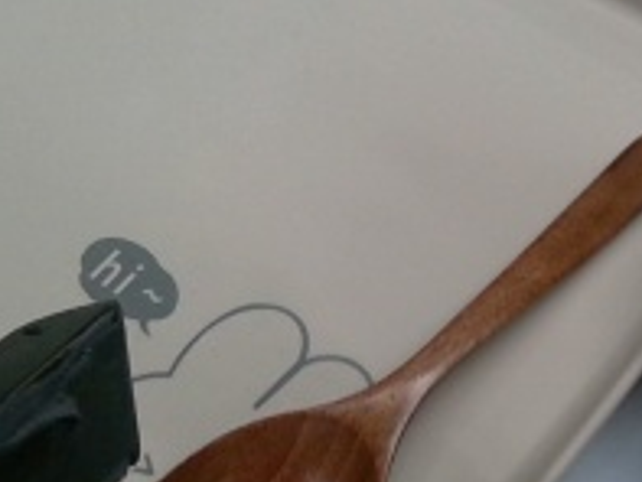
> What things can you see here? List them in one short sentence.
I can see a wooden spoon, a pale tray with a grey line drawing and a "hi ~" speech bubble, and a dark angular piece at the left edge.
> What's the camera's distance to the tray @ 57,89, in centimetres? Use a full sentence.
The tray @ 57,89 sits 23.8 cm from the camera.
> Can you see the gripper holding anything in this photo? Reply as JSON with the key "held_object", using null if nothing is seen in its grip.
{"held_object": null}
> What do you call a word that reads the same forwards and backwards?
A palindrome
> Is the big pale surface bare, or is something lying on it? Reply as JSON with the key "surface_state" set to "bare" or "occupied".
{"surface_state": "occupied"}
